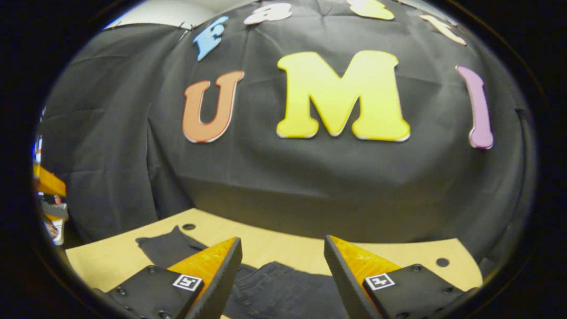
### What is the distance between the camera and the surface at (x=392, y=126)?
356 mm.

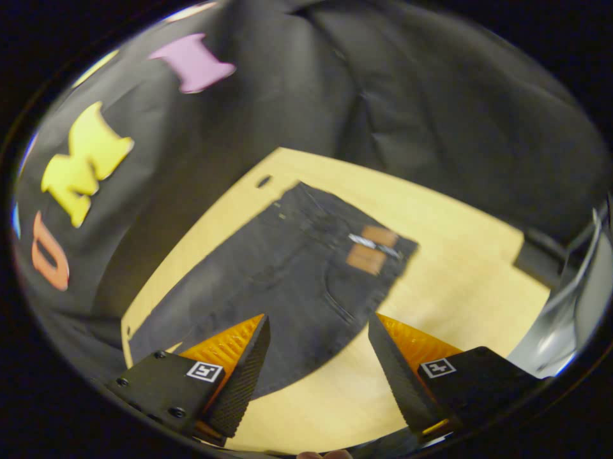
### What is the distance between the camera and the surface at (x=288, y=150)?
631 mm.

